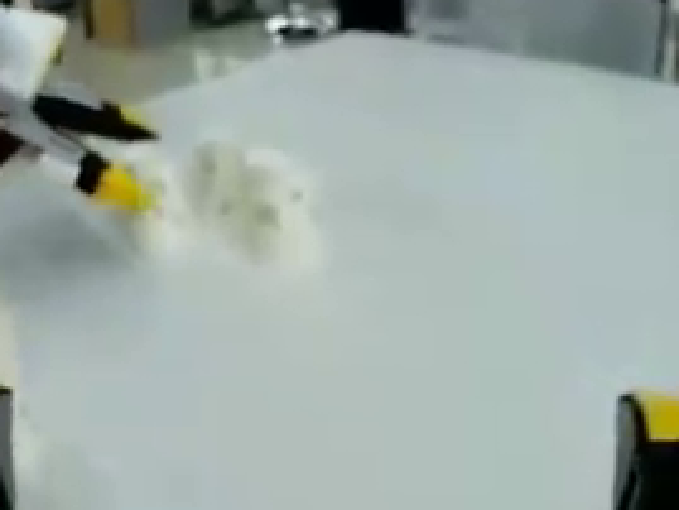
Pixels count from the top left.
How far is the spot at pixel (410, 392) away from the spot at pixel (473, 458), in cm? Straight line: 6.2 centimeters.
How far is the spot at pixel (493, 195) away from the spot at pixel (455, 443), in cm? Straight line: 31.2 centimeters.
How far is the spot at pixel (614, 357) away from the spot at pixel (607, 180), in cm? Straight line: 29.4 centimeters.
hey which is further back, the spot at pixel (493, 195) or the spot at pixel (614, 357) The spot at pixel (493, 195) is the farther one.
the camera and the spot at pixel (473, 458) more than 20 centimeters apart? Yes.
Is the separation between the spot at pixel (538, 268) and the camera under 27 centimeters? No.
